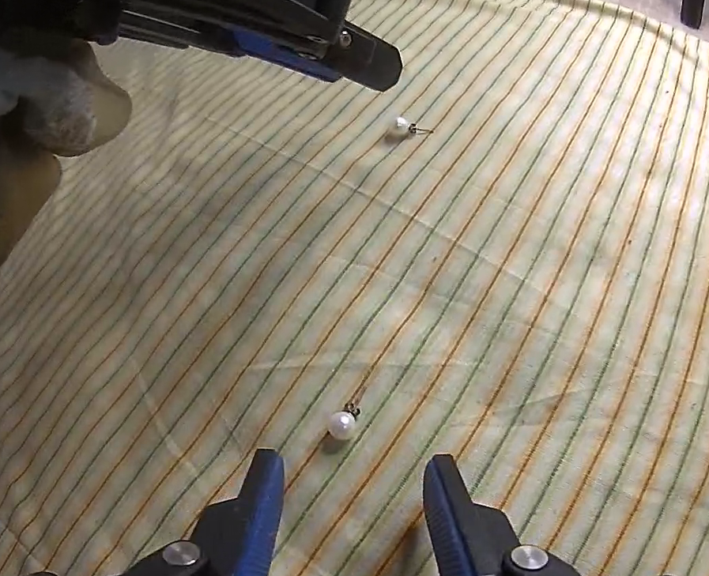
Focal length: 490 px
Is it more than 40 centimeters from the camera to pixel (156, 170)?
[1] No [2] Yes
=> [1] No
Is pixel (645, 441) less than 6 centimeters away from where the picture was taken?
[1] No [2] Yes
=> [1] No
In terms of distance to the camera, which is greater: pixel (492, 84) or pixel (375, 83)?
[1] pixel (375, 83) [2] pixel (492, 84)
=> [2] pixel (492, 84)
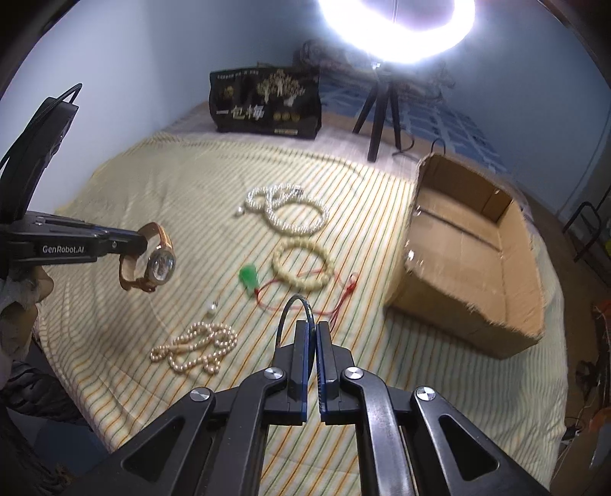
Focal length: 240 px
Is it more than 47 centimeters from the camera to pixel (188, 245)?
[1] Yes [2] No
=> [2] No
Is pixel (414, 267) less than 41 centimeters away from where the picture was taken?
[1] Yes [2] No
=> [1] Yes
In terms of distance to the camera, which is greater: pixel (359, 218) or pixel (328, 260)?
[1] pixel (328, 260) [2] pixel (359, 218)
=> [2] pixel (359, 218)
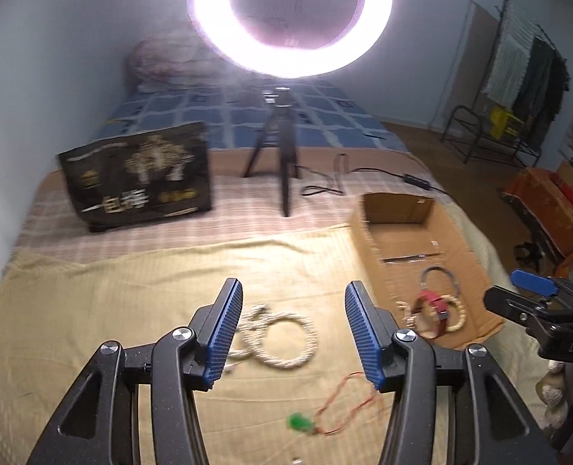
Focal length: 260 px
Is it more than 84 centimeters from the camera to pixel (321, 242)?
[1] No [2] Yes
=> [1] No
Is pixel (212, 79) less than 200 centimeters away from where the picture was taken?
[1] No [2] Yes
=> [2] Yes
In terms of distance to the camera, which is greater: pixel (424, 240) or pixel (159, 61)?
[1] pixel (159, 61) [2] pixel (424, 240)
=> [1] pixel (159, 61)
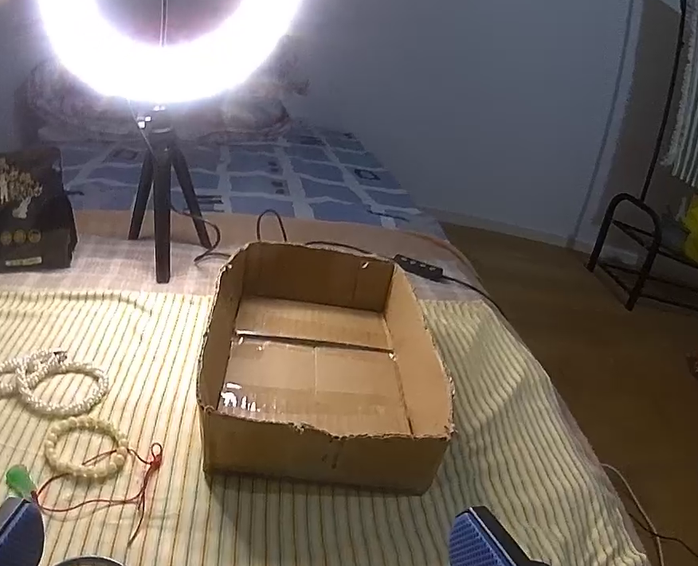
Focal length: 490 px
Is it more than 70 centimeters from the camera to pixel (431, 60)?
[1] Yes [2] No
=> [1] Yes
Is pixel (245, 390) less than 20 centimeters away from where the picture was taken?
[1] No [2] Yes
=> [1] No
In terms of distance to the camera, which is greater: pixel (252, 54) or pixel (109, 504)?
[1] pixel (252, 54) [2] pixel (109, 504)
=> [1] pixel (252, 54)
